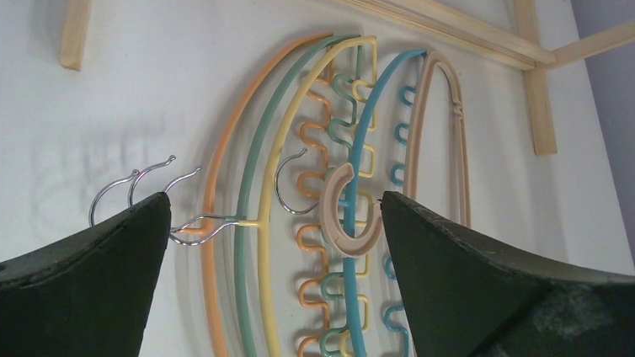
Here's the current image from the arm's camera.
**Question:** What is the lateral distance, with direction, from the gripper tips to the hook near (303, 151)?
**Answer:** Right: 2.3 cm.

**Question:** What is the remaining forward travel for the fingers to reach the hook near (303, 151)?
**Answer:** 12.6 cm.

